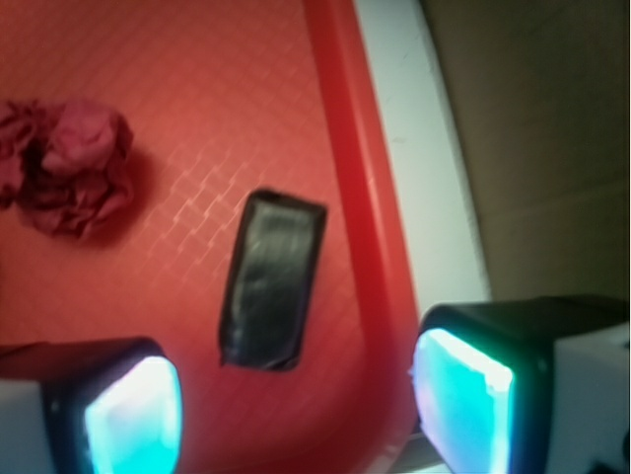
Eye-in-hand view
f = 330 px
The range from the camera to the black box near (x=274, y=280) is 0.083 m.
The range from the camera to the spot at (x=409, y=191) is 0.135 m.
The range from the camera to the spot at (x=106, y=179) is 0.100 m.
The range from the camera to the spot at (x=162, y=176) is 0.121 m.
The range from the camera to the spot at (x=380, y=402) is 0.116 m.
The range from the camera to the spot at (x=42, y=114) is 0.090 m.
